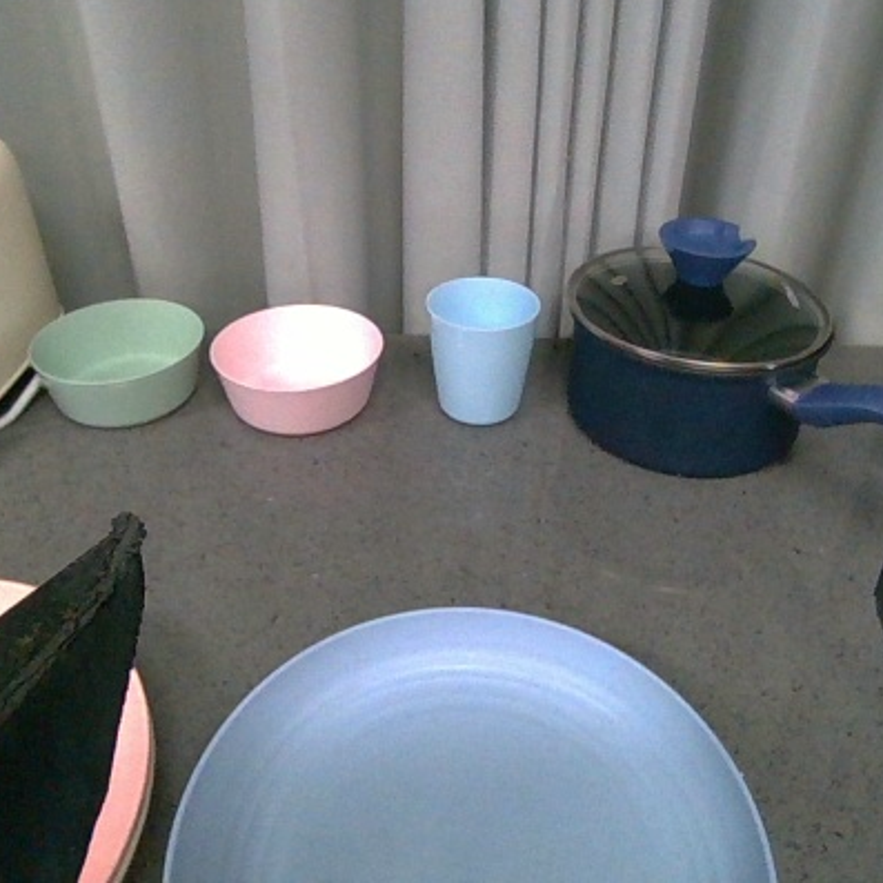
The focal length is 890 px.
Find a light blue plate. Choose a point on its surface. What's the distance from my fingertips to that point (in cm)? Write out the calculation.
Where the fingertips would meet: at (501, 558), depth ≈ 10.0 cm
Light blue plate: at (468, 764), depth ≈ 37.9 cm
Forward = object depth − fingertip depth = 37.9 − 10.0 = 27.9 cm
Right of the fingertips ≈ 0.7 cm
Down from the fingertips ≈ 15.1 cm
Total distance = √(forward² + right² + down²) = √(27.9² + 0.7² + 15.1²) = 31.7 cm
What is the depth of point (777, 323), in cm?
54.9
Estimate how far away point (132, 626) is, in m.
0.096
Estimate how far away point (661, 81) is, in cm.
59.7
